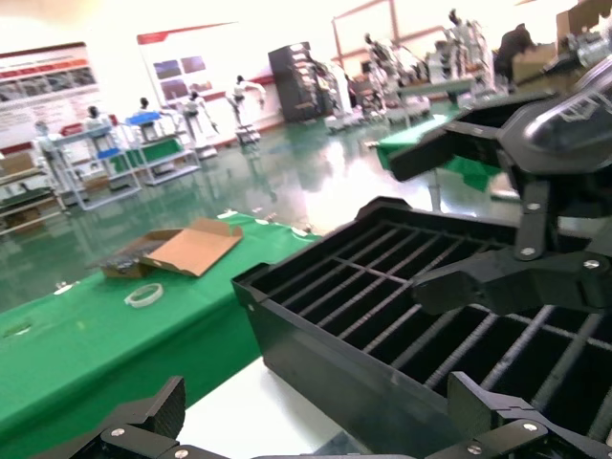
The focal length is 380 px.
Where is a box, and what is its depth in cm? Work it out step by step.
Position in the image: (189, 251)
Edge pixels: (103, 273), (242, 235)
Size in pixels = sqrt((242 - 103)^2 + (273 - 235)^2) = 144 px
Actual size: about 43.4 cm
Depth = focal length * actual size / size in pixels = 380 * 43.4 / 144 = 114.5 cm
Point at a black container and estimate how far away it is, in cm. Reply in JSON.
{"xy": [340, 319], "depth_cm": 46.3}
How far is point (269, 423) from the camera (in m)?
0.494
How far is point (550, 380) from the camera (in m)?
0.298
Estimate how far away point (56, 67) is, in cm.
603.0
